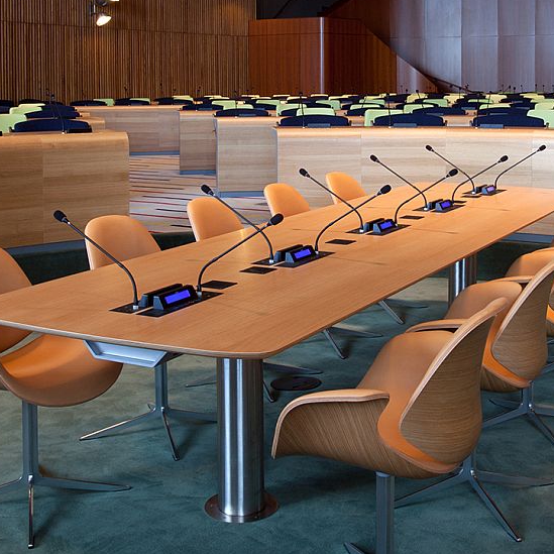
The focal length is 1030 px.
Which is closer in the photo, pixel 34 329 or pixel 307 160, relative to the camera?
pixel 34 329

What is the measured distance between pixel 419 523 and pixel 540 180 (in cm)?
420

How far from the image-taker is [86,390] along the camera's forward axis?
132 inches

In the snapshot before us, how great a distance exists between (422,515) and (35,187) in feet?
13.1

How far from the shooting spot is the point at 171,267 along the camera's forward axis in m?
3.70

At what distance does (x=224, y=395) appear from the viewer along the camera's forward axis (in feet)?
10.4

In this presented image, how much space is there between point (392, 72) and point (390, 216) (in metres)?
17.5

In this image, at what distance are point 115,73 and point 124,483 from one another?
48.2 ft

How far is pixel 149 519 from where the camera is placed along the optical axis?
3.31 m

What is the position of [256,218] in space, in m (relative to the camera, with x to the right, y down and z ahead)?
(-0.16, -0.46, 8.00)

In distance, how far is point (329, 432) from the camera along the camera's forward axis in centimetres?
266

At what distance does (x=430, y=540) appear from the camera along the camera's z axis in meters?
3.15

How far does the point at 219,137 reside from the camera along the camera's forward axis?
9.78m

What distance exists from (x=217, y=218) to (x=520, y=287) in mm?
1638

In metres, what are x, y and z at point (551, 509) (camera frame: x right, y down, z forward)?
(0.90, 0.76, 3.36)

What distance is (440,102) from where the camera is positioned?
45.6ft

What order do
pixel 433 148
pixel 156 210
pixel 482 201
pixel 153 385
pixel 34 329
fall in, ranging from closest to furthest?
pixel 34 329, pixel 153 385, pixel 482 201, pixel 433 148, pixel 156 210

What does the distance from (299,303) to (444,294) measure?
11.9 feet

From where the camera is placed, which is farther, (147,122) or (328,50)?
(328,50)

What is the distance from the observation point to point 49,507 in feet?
11.2

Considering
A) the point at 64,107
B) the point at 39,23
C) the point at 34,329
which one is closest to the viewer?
the point at 34,329

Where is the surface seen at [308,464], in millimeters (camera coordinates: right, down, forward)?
(114, 685, 3769)

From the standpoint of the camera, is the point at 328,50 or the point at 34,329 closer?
the point at 34,329
